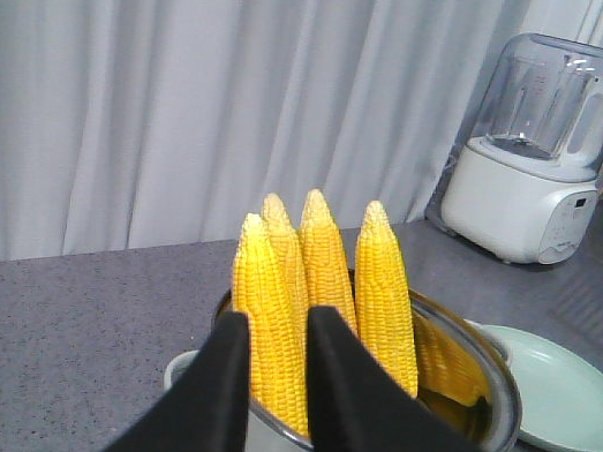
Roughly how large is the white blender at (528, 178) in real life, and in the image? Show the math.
Real size ≈ 35.9 cm
Opposite edges: (499, 256), (579, 44)
Size in the image = √((579 - 499)² + (256 - 44)²) = 227 px
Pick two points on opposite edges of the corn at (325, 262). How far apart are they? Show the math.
Real size ≈ 3.8 cm
Opposite edges: (304, 266), (345, 259)
Size in the image = √((345 - 304)² + (266 - 259)²) = 42 px
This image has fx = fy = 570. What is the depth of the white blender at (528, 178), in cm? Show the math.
Distance = focal length × real size / size in the image = 570 × 35.9 / 227 = 90.1 cm
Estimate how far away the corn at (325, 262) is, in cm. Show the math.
Distance = focal length × real size / size in the image = 570 × 3.8 / 42 = 51.6 cm
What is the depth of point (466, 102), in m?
0.963
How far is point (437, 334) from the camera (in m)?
0.509
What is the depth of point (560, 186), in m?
0.899
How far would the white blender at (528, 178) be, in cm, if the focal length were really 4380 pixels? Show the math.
Distance = focal length × real size / size in the image = 4380 × 35.9 / 227 = 692.7 cm
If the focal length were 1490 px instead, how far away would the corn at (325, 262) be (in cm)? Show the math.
Distance = focal length × real size / size in the image = 1490 × 3.8 / 42 = 134.8 cm
